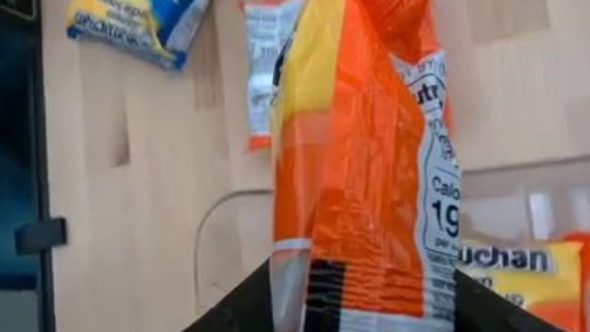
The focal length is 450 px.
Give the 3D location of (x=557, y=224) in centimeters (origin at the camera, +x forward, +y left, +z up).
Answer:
(26.5, -15.9, -3.5)

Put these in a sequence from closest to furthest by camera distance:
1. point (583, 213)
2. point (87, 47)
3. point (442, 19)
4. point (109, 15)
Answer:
point (583, 213)
point (442, 19)
point (109, 15)
point (87, 47)

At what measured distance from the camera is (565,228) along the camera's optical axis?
0.862ft

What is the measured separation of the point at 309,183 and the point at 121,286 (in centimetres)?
34.0

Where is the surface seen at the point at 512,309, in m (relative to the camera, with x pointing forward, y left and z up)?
(0.071, -0.036, -0.024)

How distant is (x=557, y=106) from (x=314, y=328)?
273 mm

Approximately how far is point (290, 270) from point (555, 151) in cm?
26.1

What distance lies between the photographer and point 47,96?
0.41 meters

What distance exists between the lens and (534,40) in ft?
0.93

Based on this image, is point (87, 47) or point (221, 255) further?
point (87, 47)

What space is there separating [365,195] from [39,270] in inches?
16.35

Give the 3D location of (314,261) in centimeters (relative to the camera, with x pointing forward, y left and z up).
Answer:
(6.5, -0.3, -1.4)

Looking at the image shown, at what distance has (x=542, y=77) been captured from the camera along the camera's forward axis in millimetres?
280

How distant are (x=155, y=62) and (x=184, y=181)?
0.333ft

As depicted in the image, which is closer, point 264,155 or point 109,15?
point 264,155

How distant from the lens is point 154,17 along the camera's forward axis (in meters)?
0.34

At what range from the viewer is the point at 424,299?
66 mm

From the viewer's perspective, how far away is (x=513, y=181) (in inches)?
10.91

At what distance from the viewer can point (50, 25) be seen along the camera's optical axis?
423 millimetres

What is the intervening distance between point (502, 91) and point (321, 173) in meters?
0.26

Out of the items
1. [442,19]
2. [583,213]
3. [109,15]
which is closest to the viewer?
[583,213]

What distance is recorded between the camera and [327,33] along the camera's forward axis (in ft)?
0.26

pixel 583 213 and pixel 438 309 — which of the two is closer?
pixel 438 309
